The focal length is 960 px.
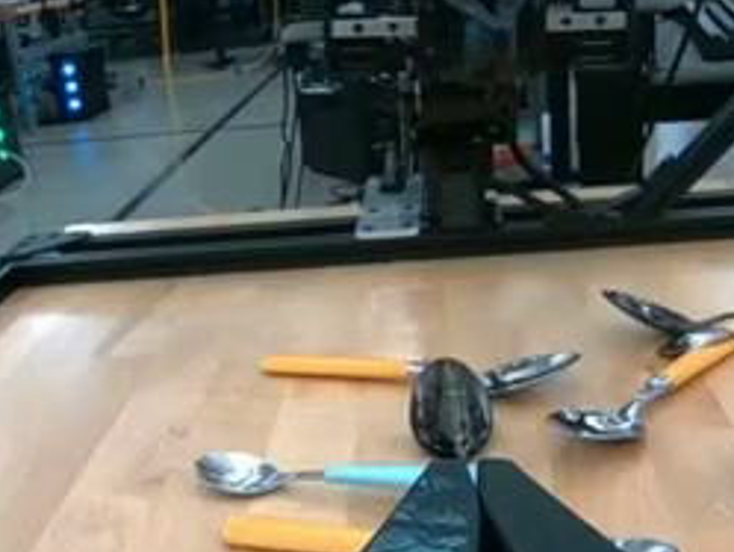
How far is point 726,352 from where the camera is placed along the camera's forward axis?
536 millimetres

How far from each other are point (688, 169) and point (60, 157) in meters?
4.005

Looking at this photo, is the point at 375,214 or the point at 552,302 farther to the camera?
the point at 375,214

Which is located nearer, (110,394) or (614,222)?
(110,394)

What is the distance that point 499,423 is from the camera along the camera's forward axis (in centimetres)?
49.1

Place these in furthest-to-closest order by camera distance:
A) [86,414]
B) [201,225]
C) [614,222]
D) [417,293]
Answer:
[201,225], [614,222], [417,293], [86,414]

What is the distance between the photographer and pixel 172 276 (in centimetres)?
76.8

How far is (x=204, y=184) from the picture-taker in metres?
3.637

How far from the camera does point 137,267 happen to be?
2.545ft

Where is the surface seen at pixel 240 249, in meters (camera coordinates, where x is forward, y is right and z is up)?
(0.769, -0.101, 0.020)

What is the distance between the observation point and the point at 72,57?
14.938ft

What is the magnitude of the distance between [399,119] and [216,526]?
1.349ft

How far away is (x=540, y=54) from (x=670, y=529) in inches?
11.34

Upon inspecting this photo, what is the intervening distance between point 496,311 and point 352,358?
0.391 ft

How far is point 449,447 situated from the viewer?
0.459 m

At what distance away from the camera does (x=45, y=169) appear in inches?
166.13

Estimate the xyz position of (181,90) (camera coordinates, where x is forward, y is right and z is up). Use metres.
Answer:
(4.936, -0.938, 0.932)

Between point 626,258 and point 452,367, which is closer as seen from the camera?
point 452,367

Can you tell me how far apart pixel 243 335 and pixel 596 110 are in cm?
66.7

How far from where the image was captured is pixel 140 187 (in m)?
3.682

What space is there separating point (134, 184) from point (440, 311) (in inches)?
128.56

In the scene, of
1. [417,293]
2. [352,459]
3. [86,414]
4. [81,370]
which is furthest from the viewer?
[417,293]

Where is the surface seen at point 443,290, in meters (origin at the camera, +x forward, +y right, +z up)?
(0.682, 0.055, -0.011)
